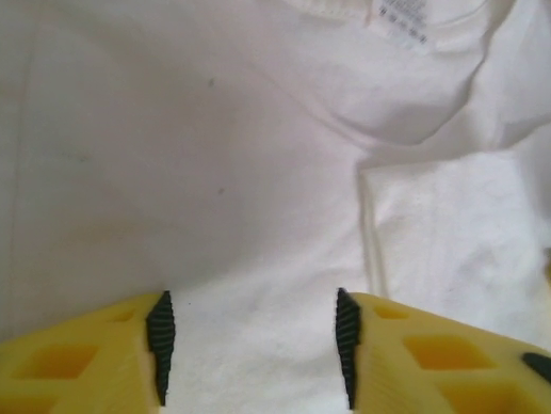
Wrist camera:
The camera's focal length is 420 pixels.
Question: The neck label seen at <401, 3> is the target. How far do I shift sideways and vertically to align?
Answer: Move 5.6 cm right and 5.6 cm up.

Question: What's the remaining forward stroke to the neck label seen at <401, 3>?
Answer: 9.8 cm or so.

